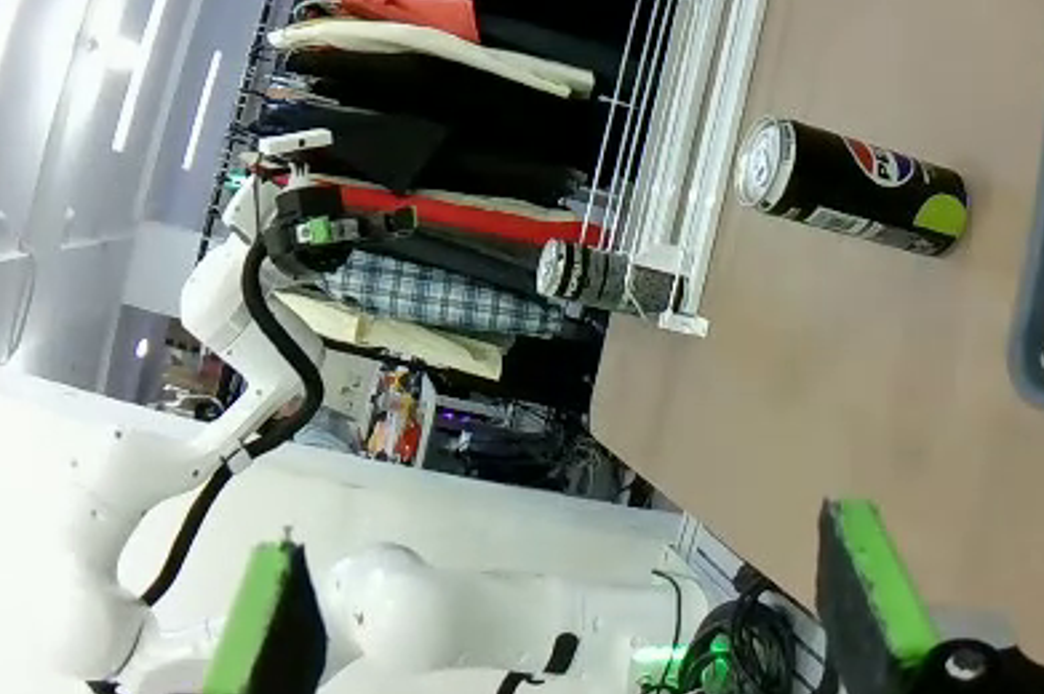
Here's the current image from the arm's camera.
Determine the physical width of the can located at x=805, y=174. 5.2 centimetres.
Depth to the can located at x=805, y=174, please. 52.0 centimetres.
